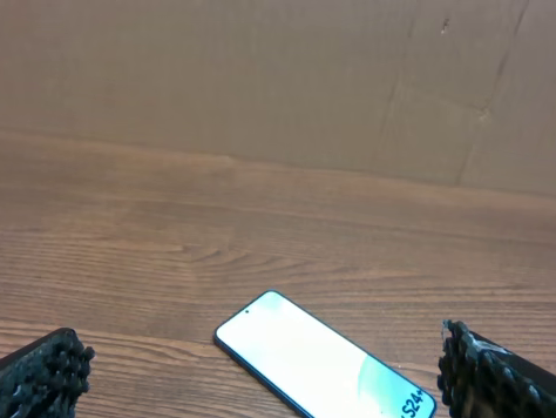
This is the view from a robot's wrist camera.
left-right and up-down from the gripper's centerline to the phone ... right: 4.8 centimeters, then down: 15.6 centimeters
fingertip plane to the phone ... 11.9 centimeters
